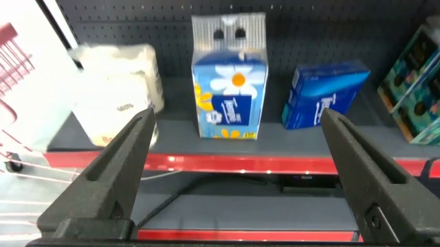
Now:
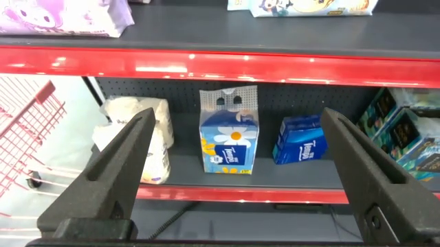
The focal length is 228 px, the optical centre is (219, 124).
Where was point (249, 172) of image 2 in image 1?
[254, 136]
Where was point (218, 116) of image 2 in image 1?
[216, 55]
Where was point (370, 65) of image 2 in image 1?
out of view
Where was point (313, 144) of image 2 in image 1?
[332, 100]
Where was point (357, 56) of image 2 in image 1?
out of view
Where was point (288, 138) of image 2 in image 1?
[302, 90]
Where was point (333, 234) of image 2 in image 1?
[348, 219]
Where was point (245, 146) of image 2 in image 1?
[249, 96]
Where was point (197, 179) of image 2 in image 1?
[191, 146]
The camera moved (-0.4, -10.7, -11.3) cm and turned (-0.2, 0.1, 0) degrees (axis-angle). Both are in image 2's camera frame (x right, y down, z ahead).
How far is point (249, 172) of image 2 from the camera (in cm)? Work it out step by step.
Match in image 1: (254, 136)
Lens distortion: small
Corrected for the turn = (254, 136) rotated by (0.2, -0.1, 0) degrees = (254, 135)
Disparity in y = 135 − 172 = -37 px
Pixels from centre = 135 − 124 = 11 px
Depth = (focal length × move down − pixels from centre × move ahead) ÷ disparity = (228 × (-10.7) − 11 × (-11.3)) ÷ (-37) = (-2439.6 − (-124.3)) ÷ (-37) = -2315.3 ÷ (-37) = 62.6 cm
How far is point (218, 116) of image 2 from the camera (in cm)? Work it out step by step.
Match in image 1: (216, 55)
Lens distortion: small
Corrected for the turn = (216, 55) rotated by (0.2, -0.1, 0) degrees = (216, 54)
Disparity in y = 54 − 116 = -62 px
Pixels from centre = 54 − 124 = -70 px
Depth = (focal length × move down − pixels from centre × move ahead) ÷ disparity = (228 × (-10.7) − (-70) × (-11.3)) ÷ (-62) = (-2439.6 − 791) ÷ (-62) = -3230.6 ÷ (-62) = 52.1 cm
